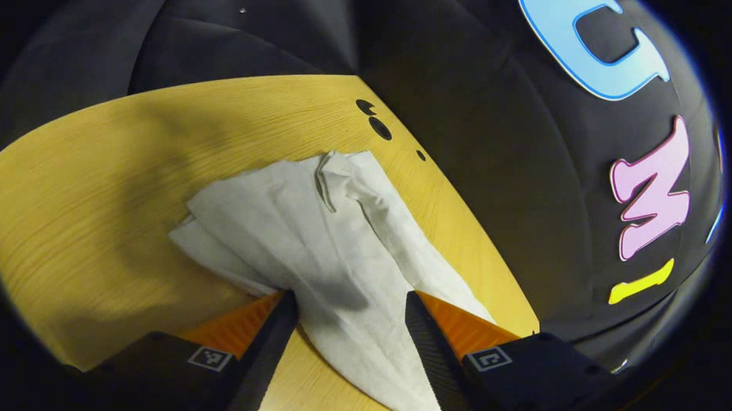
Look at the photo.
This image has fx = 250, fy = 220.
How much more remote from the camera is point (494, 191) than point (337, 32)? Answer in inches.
Roughly 4.5 in.
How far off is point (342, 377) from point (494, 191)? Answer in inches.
Around 20.0 in, point to point.
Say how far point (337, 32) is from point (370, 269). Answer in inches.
Approximately 19.8 in.
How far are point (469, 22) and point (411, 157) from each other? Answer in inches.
About 12.3 in, straight-line.
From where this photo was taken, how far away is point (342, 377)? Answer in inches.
I'd say 5.3 in.
